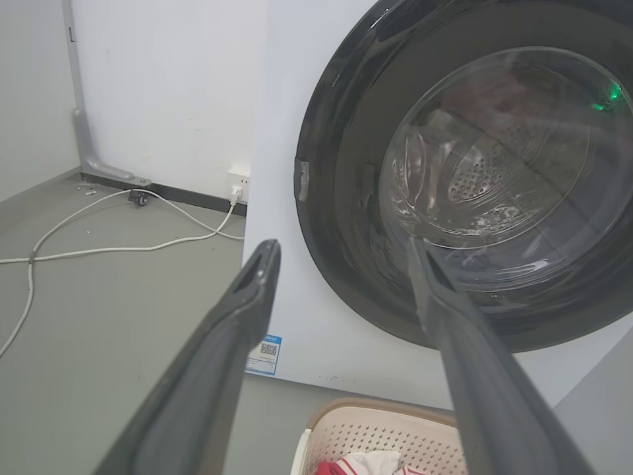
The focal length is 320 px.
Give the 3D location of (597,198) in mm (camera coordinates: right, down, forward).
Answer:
(360, -49, 373)

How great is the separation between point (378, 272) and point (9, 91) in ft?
3.31

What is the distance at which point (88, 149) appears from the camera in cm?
111.4

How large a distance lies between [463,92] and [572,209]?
0.739 feet

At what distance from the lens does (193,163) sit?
1.13 meters

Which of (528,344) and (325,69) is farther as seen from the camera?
(528,344)

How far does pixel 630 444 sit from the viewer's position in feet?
2.03

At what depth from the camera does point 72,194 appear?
45.02 inches

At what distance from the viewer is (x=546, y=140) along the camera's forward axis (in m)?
0.37

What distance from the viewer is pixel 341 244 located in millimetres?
419

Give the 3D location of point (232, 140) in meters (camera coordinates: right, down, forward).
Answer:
(-0.268, -0.314, 1.064)

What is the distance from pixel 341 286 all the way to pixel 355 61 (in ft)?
0.91

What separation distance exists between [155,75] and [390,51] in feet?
2.98

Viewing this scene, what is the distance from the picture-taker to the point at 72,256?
2.959 ft

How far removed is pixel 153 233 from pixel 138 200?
0.20 metres

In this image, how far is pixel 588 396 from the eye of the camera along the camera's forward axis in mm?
714

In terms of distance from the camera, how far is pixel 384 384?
24.03 inches

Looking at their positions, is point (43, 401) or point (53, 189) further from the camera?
point (53, 189)

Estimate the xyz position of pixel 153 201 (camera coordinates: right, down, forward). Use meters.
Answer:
(-0.566, -0.127, 1.190)

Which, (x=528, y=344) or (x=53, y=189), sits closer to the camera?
(x=528, y=344)

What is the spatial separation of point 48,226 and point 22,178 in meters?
0.15

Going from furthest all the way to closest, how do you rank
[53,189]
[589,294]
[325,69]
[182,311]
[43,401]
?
[53,189] → [182,311] → [43,401] → [589,294] → [325,69]

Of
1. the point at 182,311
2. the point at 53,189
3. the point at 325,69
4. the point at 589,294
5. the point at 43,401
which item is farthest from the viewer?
the point at 53,189
